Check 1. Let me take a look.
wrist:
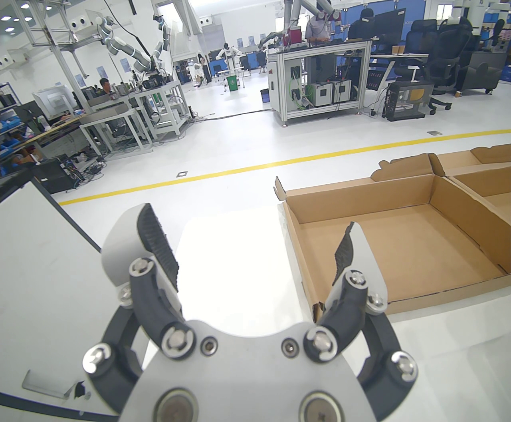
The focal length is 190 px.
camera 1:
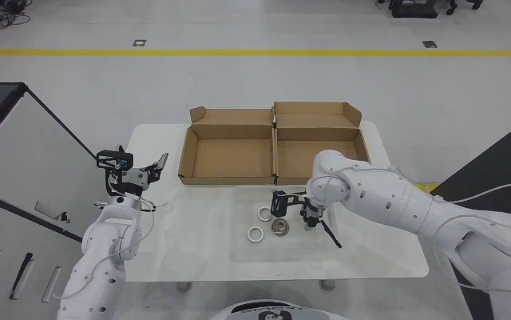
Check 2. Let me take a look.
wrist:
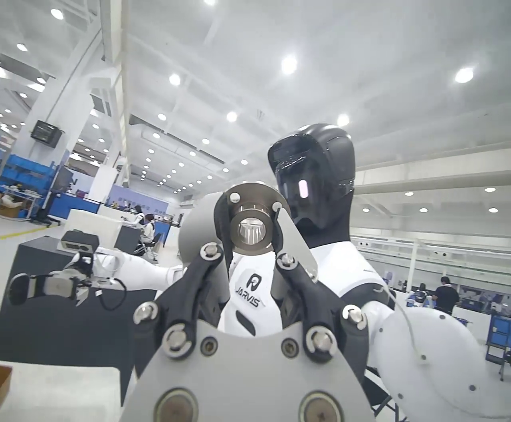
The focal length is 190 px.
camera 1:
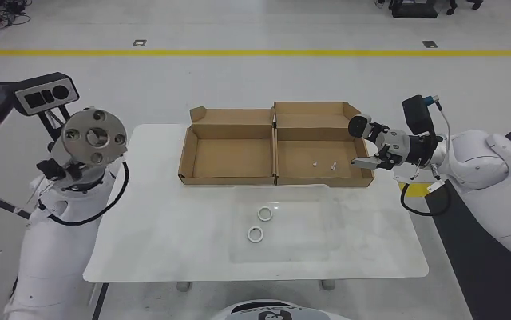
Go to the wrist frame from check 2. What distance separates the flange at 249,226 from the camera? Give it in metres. 0.14
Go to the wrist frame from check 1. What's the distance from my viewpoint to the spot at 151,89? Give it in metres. 3.00
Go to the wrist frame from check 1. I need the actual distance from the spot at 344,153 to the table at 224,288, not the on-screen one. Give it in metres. 2.13
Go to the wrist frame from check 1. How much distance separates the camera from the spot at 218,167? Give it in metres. 2.24
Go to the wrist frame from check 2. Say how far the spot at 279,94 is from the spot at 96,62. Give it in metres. 4.81
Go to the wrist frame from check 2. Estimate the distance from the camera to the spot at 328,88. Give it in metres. 4.28
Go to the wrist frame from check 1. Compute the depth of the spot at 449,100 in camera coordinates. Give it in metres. 2.70
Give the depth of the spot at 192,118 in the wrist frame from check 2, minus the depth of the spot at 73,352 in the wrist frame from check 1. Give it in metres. 5.75
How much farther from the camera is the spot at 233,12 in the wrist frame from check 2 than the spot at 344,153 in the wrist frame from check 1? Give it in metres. 1.42
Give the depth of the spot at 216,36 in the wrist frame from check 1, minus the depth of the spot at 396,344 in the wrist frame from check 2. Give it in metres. 5.06
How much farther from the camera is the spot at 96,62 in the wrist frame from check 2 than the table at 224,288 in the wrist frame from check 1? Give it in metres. 4.22
